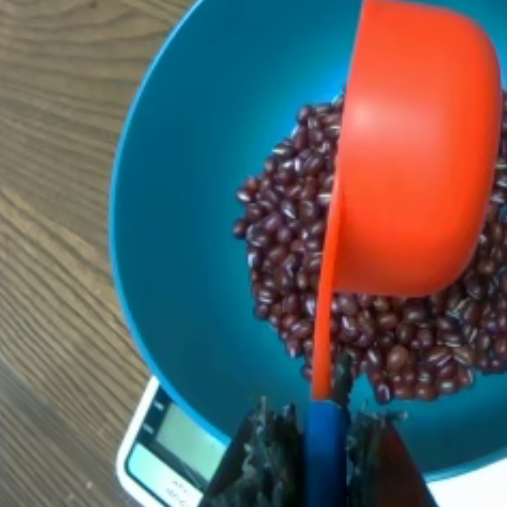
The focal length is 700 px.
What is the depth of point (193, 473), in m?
0.27
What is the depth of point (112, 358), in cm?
32.4
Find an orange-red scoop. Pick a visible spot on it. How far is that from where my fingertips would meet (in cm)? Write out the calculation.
Where the fingertips would meet: pixel (339, 451), depth ≈ 9.5 cm
Orange-red scoop: pixel (424, 93), depth ≈ 14.0 cm
Ahead = object depth − fingertip depth = 14.0 − 9.5 = 4.5 cm
Right of the fingertips ≈ 1.7 cm
Down from the fingertips ≈ -5.6 cm
Total distance = √(ahead² + right² + down²) = √(4.5² + 1.7² + (-5.6)²) = 7.4 cm
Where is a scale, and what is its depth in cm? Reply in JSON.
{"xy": [167, 458], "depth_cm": 27.9}
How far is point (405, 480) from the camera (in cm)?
7.2
